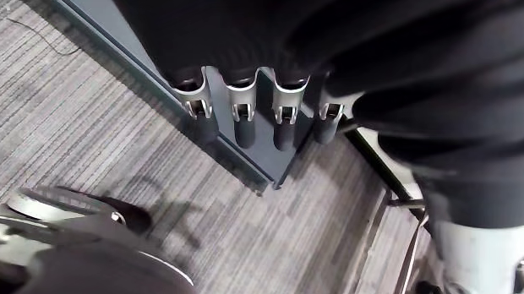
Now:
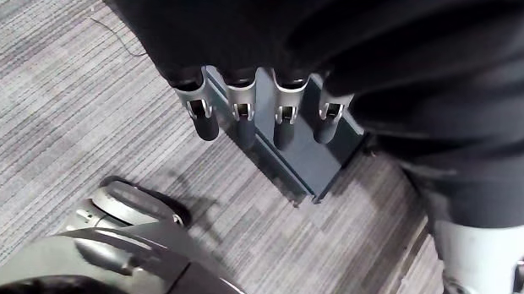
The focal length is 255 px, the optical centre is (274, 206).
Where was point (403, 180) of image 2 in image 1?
[358, 158]
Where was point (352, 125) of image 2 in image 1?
[304, 110]
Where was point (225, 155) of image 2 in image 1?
[179, 152]
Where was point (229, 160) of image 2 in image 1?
[184, 156]
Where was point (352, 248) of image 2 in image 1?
[319, 229]
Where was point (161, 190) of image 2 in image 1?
[113, 195]
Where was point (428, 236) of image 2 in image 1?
[387, 207]
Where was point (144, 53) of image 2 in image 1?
[74, 51]
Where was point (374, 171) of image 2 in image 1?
[331, 152]
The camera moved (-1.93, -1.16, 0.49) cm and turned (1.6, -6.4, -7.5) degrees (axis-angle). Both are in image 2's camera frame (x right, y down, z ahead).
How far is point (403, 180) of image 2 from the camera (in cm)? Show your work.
Match in image 1: (358, 158)
Lens distortion: small
With the camera's turn undone = (358, 158) rotated by (-1.6, 6.4, 7.5) degrees = (396, 177)
Shift in x = 396 - 403 = -7 px, too small to triangulate
Estimated depth ≈ 89.1 cm
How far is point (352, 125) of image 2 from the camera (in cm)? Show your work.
Match in image 1: (304, 110)
Lens distortion: small
With the camera's turn undone = (304, 110) rotated by (-1.6, 6.4, 7.5) degrees = (345, 123)
Shift in x = 345 - 352 = -7 px, too small to triangulate
Estimated depth ≈ 61.1 cm
